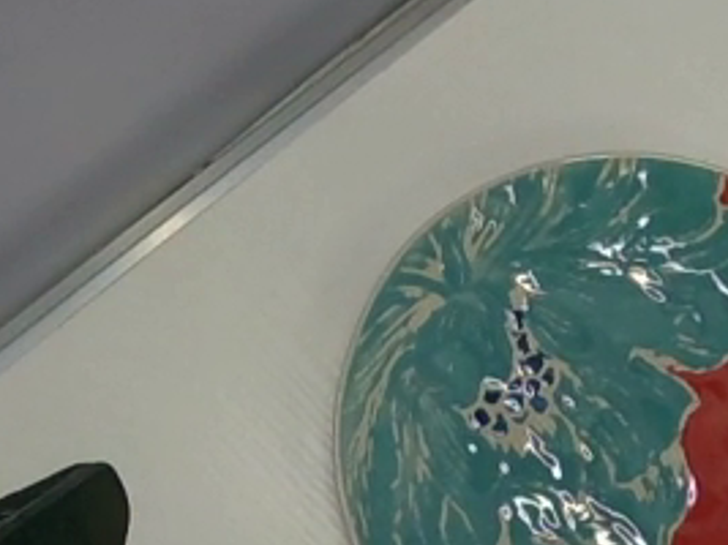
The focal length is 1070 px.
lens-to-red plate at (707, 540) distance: 36.4 centimeters
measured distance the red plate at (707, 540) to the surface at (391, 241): 16.3 centimeters
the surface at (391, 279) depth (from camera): 38.4 centimeters
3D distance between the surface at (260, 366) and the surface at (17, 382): 8.8 centimeters
